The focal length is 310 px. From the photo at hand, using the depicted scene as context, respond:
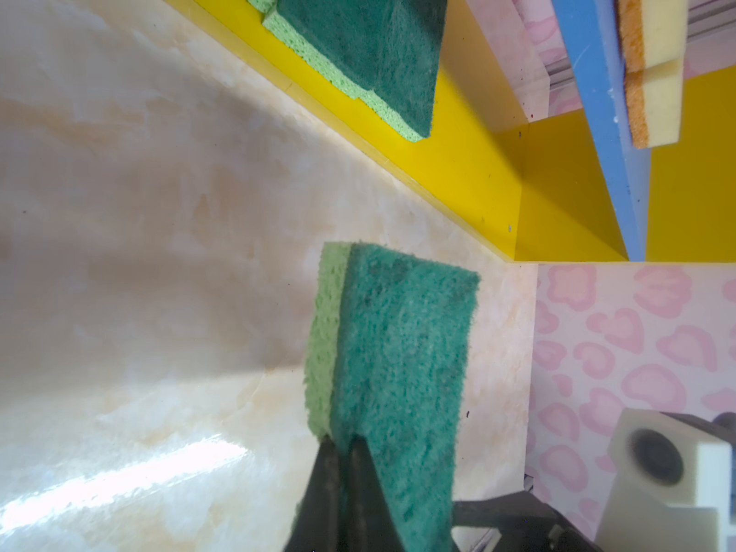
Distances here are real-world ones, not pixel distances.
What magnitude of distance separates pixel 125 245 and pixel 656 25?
24.8 cm

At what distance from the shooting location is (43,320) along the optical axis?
0.357 feet

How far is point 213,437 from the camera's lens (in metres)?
0.16

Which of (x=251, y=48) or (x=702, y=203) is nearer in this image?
(x=251, y=48)

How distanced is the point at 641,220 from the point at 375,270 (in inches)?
13.63

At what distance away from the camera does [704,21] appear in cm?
50.0

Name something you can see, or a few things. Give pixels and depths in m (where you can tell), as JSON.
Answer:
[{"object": "yellow sponges", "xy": [656, 95], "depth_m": 0.178}, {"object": "loose green sponge", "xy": [399, 382]}, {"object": "green sponges", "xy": [370, 62], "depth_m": 0.194}]

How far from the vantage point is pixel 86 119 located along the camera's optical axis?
0.12 metres

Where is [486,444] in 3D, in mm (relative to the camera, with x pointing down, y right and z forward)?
(218, 161, 443)

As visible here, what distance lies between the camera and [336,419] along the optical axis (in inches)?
3.34

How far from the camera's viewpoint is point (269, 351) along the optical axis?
184 mm

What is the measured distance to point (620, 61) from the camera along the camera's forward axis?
0.540ft

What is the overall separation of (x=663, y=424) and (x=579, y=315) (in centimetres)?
50.0

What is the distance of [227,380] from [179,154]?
0.11 metres

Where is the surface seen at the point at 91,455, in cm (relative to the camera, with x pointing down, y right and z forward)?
(7.1, -11.8, 12.1)

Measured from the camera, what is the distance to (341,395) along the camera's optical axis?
85 mm

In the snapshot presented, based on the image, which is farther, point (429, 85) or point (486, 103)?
point (486, 103)

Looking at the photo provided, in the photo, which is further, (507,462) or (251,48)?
(507,462)
